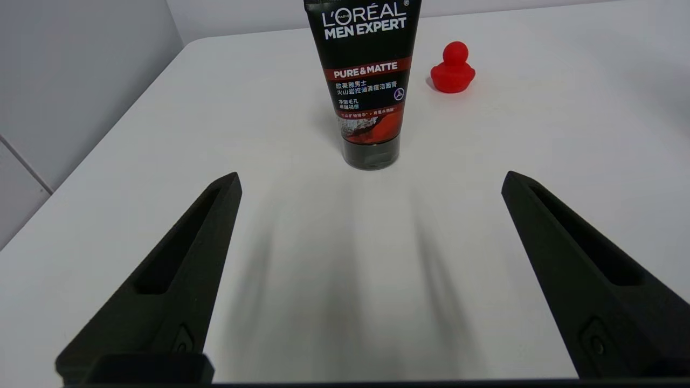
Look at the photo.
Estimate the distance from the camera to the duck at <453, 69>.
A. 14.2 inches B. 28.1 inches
A. 14.2 inches
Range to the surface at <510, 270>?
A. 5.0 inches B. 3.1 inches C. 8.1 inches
C. 8.1 inches
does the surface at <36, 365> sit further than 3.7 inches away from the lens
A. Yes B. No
A. Yes
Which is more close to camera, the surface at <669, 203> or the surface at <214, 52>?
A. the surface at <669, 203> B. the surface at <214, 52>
A. the surface at <669, 203>
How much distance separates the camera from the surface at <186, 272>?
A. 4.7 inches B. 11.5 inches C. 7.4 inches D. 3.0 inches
D. 3.0 inches
